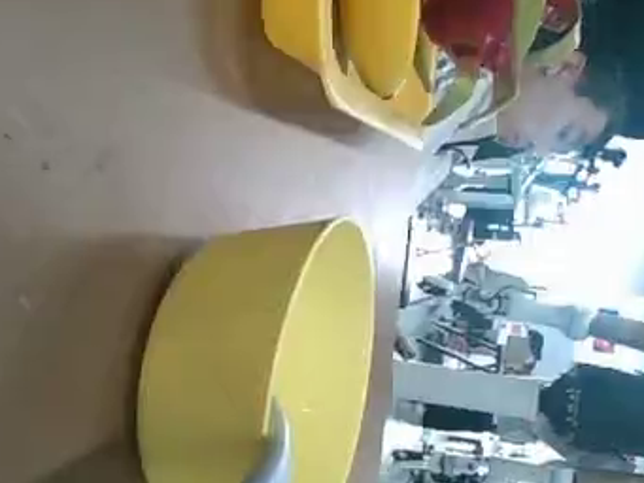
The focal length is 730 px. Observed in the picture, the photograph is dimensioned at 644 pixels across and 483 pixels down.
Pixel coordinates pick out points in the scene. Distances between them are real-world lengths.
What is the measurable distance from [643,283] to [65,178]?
6709 mm

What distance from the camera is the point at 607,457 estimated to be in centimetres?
206.6

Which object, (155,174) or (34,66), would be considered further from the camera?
(155,174)

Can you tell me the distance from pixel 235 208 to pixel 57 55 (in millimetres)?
113

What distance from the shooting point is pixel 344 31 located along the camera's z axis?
354 mm

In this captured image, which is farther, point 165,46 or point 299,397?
point 299,397

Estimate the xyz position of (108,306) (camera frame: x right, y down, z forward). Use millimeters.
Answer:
(-57, 18, 195)

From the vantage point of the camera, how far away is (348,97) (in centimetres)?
29.0

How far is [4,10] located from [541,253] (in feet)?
20.521

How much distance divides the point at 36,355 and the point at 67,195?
39 millimetres

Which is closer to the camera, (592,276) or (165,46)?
(165,46)

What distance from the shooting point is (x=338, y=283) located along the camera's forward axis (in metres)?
0.279

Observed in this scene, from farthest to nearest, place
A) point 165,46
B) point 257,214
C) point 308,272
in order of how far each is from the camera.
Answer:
point 257,214 > point 308,272 > point 165,46

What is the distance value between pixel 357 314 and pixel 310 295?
0.022m

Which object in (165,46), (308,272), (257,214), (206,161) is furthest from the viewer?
(257,214)

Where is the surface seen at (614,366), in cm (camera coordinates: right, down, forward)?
(83.0, 35.8, 206.1)

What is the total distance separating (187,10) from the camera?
225 mm

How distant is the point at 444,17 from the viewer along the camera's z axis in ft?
1.253

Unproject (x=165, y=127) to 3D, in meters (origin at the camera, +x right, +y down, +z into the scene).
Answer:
(-0.046, -0.033, 0.216)

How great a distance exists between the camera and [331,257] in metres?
0.269

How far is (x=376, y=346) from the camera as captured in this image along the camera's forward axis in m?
0.563

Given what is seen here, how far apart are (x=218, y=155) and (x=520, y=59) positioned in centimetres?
18.4

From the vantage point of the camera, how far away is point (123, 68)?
0.633 feet
